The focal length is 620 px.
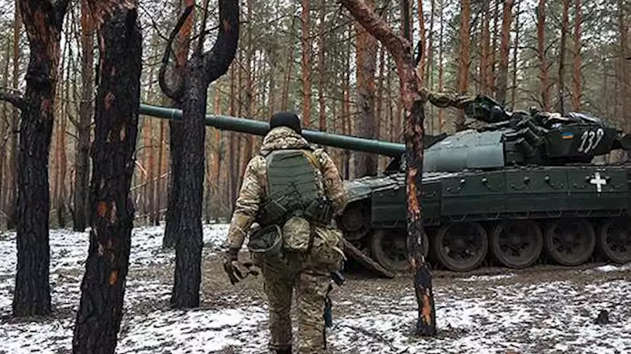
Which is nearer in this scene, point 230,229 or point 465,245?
point 230,229

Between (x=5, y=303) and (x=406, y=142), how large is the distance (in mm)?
4742

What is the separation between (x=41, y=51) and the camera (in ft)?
19.1

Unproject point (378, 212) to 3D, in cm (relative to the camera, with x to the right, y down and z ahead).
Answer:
(87, 49, 842)

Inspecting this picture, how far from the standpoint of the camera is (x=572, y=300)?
20.9 ft

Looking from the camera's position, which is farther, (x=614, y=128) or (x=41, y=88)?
(x=614, y=128)

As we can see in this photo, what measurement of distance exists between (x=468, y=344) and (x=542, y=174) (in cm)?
463

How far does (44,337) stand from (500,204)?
236 inches

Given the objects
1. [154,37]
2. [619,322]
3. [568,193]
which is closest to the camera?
[619,322]

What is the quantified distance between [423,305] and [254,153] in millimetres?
20754

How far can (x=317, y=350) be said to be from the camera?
3713 mm

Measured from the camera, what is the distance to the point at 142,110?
10.2 meters

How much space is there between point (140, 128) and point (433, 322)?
90.6ft

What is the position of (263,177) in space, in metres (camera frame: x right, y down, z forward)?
(-0.32, 0.00, 3.91)

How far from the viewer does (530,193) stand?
867cm

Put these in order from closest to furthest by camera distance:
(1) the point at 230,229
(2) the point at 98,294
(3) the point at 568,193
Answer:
(2) the point at 98,294, (1) the point at 230,229, (3) the point at 568,193

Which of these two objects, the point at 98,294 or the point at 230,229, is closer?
the point at 98,294

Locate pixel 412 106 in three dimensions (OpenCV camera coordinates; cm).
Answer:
(79, -56, 497)

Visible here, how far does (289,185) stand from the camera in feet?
12.7

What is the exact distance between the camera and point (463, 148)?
940 centimetres

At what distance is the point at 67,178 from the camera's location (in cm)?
3991

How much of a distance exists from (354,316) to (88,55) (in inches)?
507

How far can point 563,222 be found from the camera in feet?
30.5
